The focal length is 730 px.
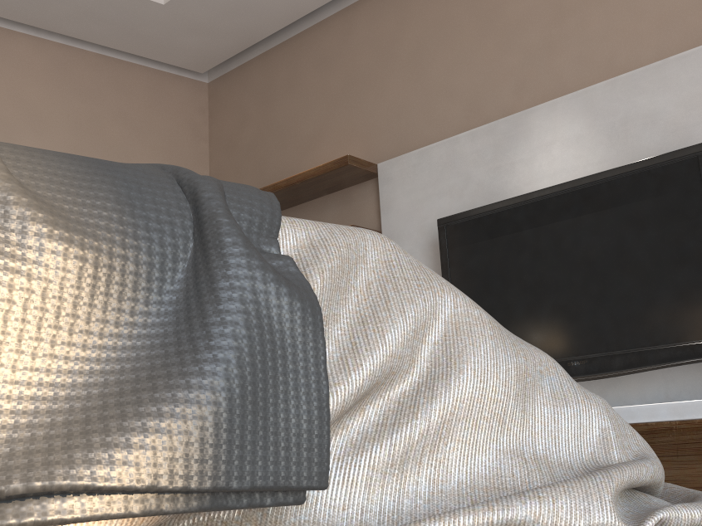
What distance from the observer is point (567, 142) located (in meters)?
2.73

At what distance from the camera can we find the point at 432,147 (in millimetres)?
3204

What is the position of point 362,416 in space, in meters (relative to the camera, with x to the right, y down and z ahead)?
(0.01, 0.12, 0.56)

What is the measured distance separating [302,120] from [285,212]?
19.4 inches

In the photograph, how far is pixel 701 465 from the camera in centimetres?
187

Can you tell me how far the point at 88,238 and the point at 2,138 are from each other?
371 cm

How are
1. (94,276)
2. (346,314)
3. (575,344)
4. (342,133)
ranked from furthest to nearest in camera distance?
(342,133), (575,344), (346,314), (94,276)

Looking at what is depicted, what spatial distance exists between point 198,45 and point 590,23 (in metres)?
2.22

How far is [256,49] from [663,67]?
2.45 meters

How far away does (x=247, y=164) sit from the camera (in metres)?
4.17

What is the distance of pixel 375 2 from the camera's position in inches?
143

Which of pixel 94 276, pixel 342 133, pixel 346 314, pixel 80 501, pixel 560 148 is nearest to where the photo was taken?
pixel 80 501

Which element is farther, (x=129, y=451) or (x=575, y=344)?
(x=575, y=344)

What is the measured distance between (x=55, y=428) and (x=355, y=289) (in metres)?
0.27

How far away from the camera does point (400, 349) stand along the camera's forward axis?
57 cm

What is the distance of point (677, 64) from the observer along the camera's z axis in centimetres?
247

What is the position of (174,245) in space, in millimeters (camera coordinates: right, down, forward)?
(-117, -11, 508)

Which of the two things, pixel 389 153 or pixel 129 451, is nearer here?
pixel 129 451

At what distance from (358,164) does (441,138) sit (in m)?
0.40

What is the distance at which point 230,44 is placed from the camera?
13.5 ft

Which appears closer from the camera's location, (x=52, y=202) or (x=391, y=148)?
(x=52, y=202)

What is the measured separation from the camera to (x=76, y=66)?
13.4 ft

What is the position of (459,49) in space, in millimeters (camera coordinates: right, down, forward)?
(484, -950, 3219)
